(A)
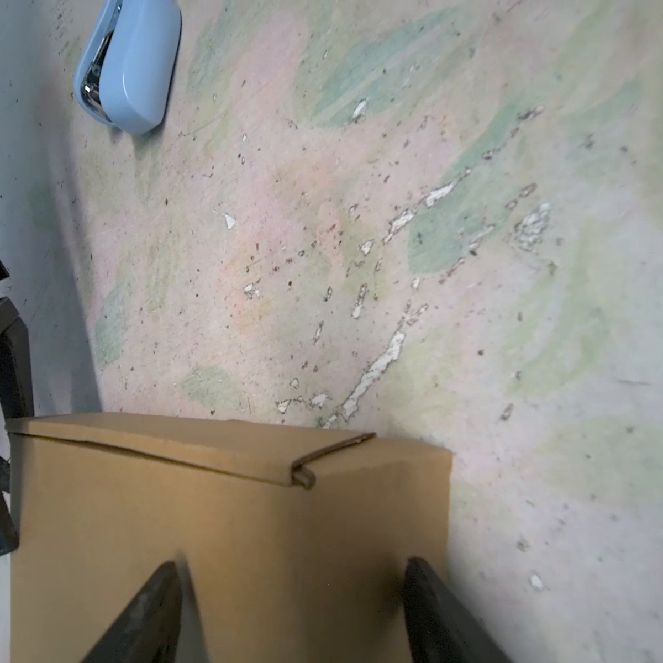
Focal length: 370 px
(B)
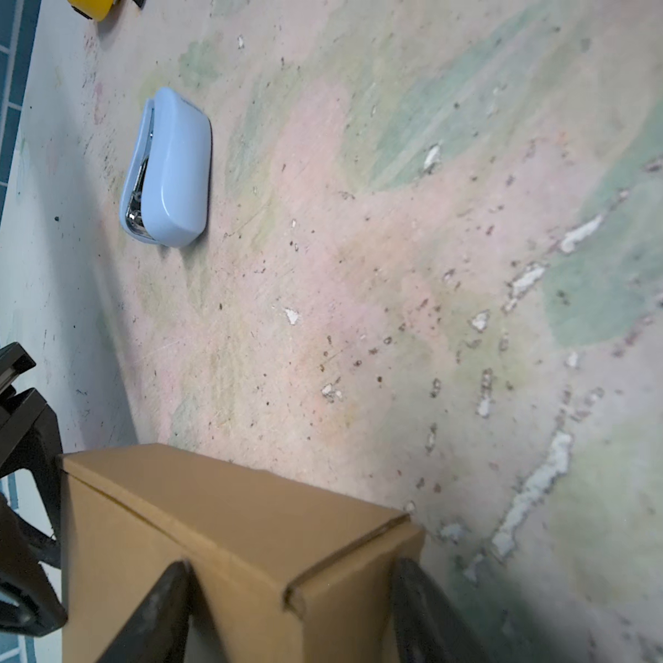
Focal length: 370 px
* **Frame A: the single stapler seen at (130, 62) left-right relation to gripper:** left
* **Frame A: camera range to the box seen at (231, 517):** 0.083 meters
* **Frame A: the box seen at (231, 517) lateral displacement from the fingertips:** left by 0.012 meters
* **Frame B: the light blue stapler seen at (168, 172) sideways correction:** left by 0.049 meters
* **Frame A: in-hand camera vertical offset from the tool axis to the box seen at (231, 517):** up by 0.022 meters
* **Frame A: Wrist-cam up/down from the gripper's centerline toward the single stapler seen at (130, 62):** up
